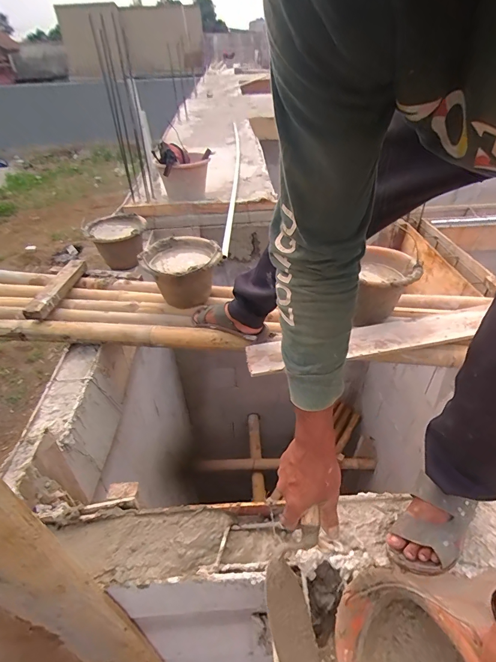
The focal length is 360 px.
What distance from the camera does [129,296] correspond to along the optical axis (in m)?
1.268

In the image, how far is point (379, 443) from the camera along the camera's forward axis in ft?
7.697

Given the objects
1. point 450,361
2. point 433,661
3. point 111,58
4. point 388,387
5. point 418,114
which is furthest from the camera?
point 388,387

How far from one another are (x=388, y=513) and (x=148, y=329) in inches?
31.32

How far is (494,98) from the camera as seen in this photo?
0.207 m

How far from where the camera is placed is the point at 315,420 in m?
0.426

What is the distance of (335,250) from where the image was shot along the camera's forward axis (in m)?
0.345

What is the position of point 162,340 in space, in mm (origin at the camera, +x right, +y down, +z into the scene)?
(-262, 30, 1100)

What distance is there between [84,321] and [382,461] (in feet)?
6.977

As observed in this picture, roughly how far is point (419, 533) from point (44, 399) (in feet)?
3.082

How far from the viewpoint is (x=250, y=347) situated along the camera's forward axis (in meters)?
0.989

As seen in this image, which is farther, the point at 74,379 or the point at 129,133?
the point at 129,133

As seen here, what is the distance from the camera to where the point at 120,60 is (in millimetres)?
1592

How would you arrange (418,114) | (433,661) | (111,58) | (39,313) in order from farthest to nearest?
1. (111,58)
2. (39,313)
3. (433,661)
4. (418,114)

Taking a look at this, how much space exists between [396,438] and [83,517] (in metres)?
1.850

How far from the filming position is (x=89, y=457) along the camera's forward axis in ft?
3.250

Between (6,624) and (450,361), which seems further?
(450,361)

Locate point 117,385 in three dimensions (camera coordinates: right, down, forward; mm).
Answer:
(-446, 188, 1229)

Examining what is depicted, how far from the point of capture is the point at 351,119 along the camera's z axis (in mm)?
253

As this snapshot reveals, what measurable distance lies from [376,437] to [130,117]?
2.305 m

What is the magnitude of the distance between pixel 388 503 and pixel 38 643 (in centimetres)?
73.0

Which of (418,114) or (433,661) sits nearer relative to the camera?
(418,114)

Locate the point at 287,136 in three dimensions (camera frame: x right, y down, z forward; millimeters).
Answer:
(32, -157, 290)
